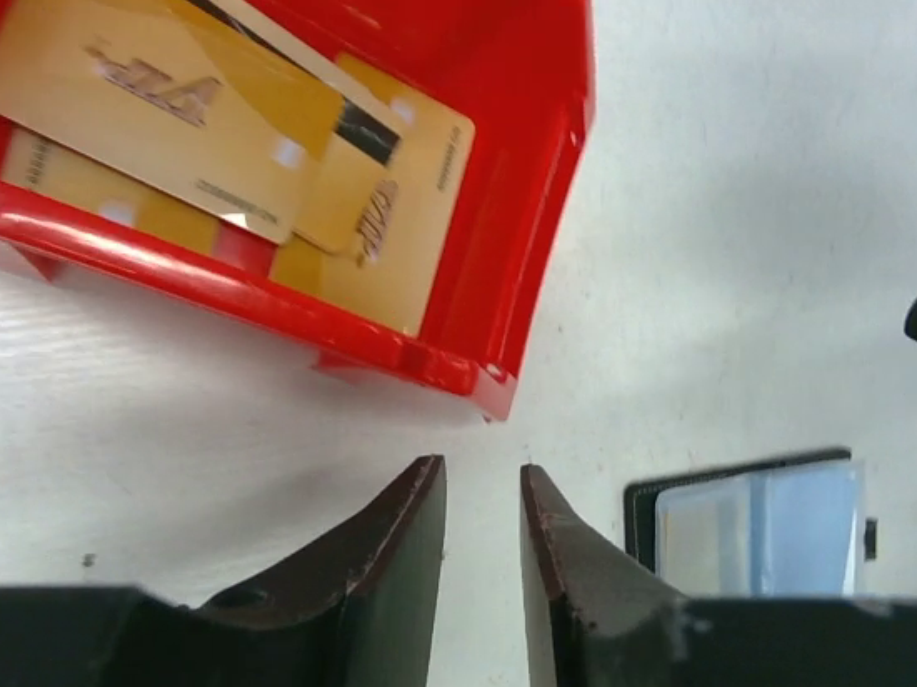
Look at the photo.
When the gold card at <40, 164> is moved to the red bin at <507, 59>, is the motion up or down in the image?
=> up
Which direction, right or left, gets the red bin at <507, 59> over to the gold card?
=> left
